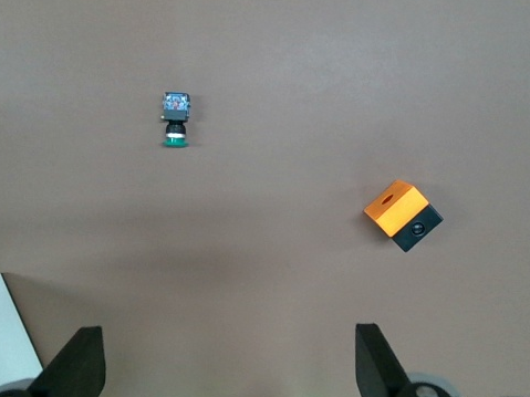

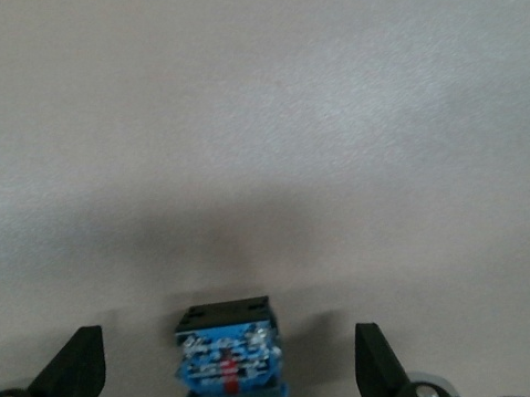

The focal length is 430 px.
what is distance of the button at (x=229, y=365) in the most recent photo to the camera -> about 14.2 centimetres
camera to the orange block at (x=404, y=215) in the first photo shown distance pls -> about 59.4 centimetres
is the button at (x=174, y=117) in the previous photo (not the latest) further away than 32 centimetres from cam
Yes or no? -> yes
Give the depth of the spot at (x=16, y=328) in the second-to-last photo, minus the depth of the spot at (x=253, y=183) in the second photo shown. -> 50.6 centimetres
